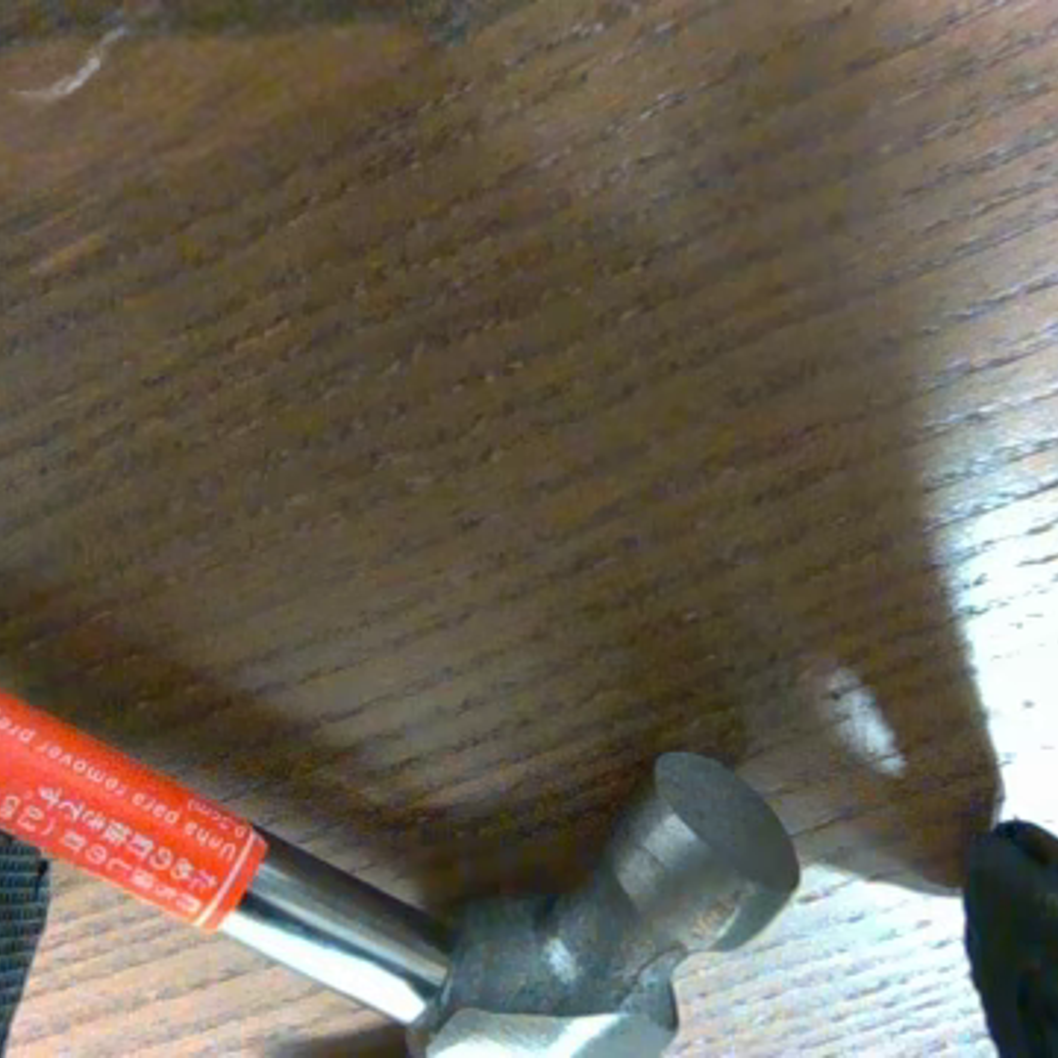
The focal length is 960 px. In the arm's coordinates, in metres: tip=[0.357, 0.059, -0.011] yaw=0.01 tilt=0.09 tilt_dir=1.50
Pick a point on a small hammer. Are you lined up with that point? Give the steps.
Small hammer: at (536, 983)
Spot straight below the gripper: (498, 868)
Offset right in the image ≈ 0.003 m
Offset up in the image ≈ -0.004 m
Image right, in the arm's axes = (cos(yaw), sin(yaw)) = (cos(0.01), sin(0.01)) = (1.000, 0.010)
Image up, in the arm's axes = (-sin(yaw), cos(yaw)) = (-0.010, 1.000)
Move = offset right · image right + offset up · image up = 0.003 · (1.000, 0.010) + (-0.004) · (-0.010, 1.000) = (0.003, -0.004) m
Target = tip + move = (0.357, 0.059) + (0.003, -0.004) = (0.360, 0.055) m
Length of the move = √(0.003² + (-0.004)²) = 0.005 m
Lined up (within 0.02 m)? 0.005 < 0.02, so yes
